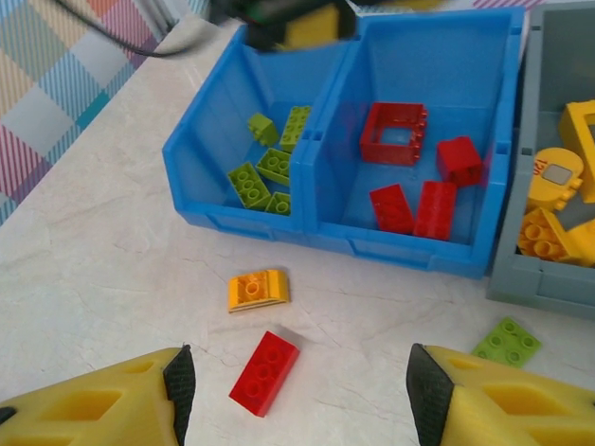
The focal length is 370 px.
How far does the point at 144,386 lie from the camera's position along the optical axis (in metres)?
0.069

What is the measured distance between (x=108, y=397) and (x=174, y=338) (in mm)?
337

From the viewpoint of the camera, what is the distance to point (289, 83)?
0.491m

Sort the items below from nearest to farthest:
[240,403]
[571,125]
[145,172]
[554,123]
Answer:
[240,403], [571,125], [554,123], [145,172]

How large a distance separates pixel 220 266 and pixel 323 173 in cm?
16.5

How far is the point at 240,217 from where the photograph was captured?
36.9 centimetres

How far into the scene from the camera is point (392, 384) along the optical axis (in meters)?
0.308

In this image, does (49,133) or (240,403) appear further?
(49,133)

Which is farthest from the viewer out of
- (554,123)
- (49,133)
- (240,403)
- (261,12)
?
(49,133)

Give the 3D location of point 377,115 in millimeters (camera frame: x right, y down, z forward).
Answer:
(92, -124, 428)

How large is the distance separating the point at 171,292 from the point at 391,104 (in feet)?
1.075

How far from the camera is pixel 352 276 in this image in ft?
1.203

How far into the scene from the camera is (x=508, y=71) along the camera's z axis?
30.2cm

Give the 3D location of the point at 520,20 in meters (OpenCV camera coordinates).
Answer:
(0.197, -0.179, 0.328)

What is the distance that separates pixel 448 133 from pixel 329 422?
324mm

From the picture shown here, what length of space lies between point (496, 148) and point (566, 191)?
104 mm

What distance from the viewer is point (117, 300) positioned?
16.73 inches

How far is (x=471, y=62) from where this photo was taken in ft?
1.264

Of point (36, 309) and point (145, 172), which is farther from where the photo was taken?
point (145, 172)

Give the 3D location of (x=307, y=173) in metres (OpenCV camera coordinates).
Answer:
(0.008, -0.041, 0.312)

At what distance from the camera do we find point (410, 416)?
0.959 feet

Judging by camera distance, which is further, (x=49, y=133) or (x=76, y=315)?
(x=49, y=133)

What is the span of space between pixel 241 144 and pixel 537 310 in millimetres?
362
